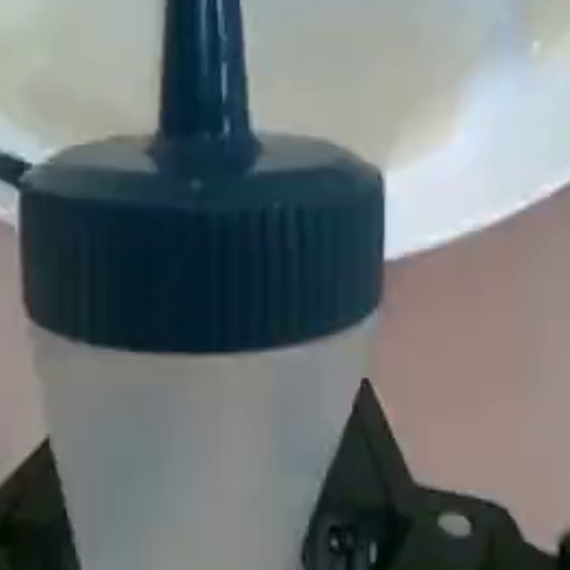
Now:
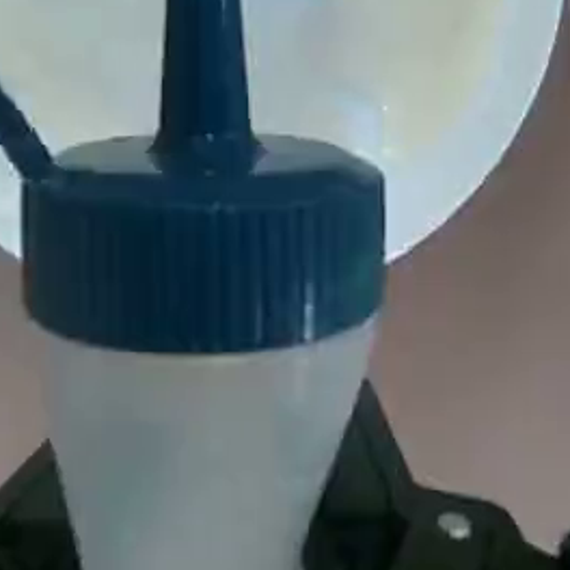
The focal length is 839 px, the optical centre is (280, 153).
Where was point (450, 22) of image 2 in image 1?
out of view
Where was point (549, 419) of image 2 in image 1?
out of view
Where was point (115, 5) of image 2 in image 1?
out of view
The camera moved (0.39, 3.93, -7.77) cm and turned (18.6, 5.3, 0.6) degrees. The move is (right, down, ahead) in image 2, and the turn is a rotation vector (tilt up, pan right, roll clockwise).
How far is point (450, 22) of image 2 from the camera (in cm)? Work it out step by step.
Same point in image 1: out of view, so can't triangulate
Estimated depth ≈ 24.9 cm
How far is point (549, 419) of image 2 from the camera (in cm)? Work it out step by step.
Same point in image 1: out of view, so can't triangulate
Estimated depth ≈ 33.2 cm
